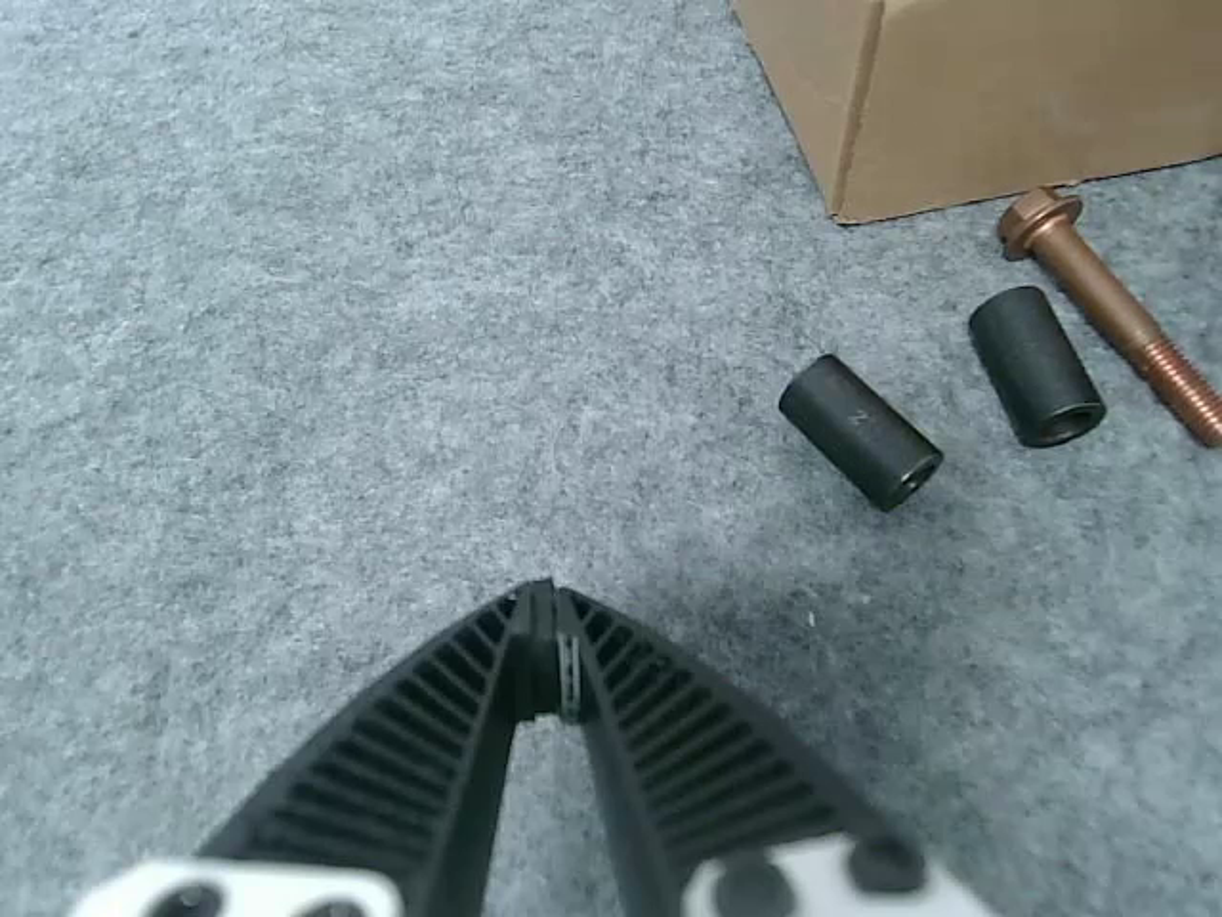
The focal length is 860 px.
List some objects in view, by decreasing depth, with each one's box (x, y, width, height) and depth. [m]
- copper bolt: [999, 187, 223, 260], 0.214 m
- brown cardboard box: [737, 0, 485, 224], 0.197 m
- black cylinder: [968, 287, 138, 160], 0.190 m
- black cylinder: [779, 355, 164, 155], 0.185 m

